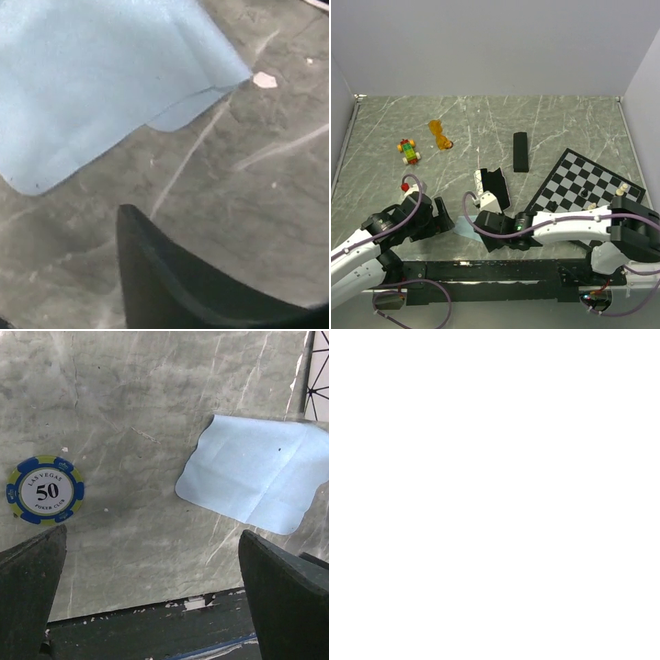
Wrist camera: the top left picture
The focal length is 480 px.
### is pixel 197,32 closer than 7 cm to the camera
nope

### What's the z-distance of pixel 97,115 from the camera (centimetres)?
16.7

### distance from camera to the light blue cloth near 27,12 (centimetres)?
15.3

### camera to pixel 77,231 distance pls
Give it in centimetres.
17.9

### Not the pixel distance, the real one: how far is the light blue cloth near 27,12 from pixel 155,24 (centimetres)?
4.3

### Need depth of pixel 140,137 from the camera. Give it in centimetres.
17.2

### I need to know: is pixel 155,24 over 7 cm from the camera?
yep

### What's the z-distance of pixel 200,25 from the camera (centimetres)?
16.1

